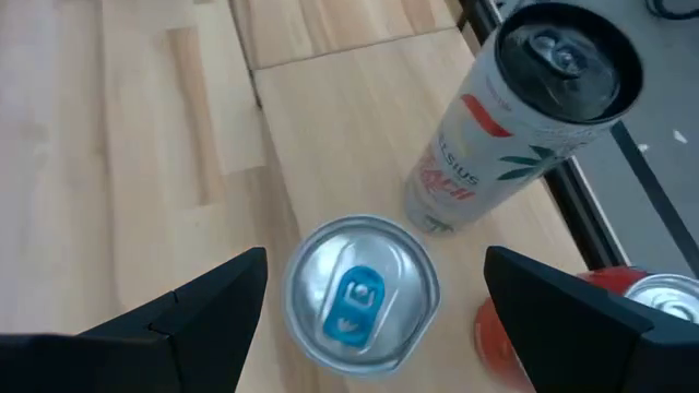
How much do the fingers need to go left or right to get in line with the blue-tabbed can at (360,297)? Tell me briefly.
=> That's 0.6 cm left.
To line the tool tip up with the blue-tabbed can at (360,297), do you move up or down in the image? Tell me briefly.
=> Shift down.
